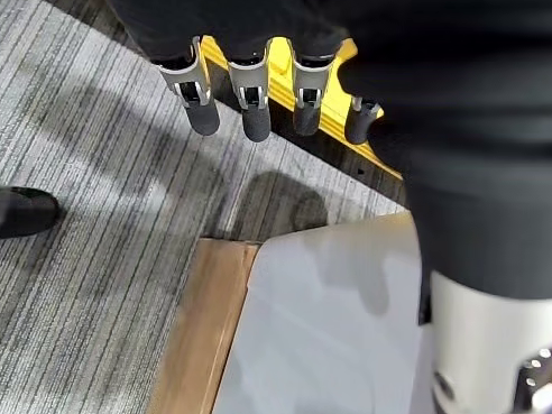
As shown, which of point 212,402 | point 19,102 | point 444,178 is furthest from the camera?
point 19,102

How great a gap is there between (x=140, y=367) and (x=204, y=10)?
549 mm

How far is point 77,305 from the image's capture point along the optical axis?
481 mm

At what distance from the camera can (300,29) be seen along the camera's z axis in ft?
0.270

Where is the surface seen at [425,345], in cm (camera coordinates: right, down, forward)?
(8.0, 7.3, 18.6)

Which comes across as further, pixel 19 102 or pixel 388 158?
pixel 19 102

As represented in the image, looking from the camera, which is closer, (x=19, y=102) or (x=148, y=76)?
(x=19, y=102)

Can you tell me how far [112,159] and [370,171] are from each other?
534mm

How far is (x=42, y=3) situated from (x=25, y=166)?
0.230 meters

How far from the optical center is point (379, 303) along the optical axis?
224 millimetres

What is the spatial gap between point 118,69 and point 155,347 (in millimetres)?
420

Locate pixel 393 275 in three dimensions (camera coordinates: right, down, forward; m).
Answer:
(0.075, 0.044, 0.223)

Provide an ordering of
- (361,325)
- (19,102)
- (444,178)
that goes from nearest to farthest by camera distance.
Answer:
(444,178) < (361,325) < (19,102)

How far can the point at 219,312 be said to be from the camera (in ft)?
1.343

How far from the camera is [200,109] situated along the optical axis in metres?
0.160

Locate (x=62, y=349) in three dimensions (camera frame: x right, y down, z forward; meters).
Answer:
(-0.286, 0.192, 0.471)

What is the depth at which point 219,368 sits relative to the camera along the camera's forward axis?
0.377 m

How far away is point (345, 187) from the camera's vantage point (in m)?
0.747

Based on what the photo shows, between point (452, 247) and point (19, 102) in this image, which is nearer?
point (452, 247)

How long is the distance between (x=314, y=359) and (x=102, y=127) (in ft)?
1.440

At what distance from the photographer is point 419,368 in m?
0.184

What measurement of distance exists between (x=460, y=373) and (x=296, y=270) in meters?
0.245

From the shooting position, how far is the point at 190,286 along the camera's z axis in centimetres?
52.5
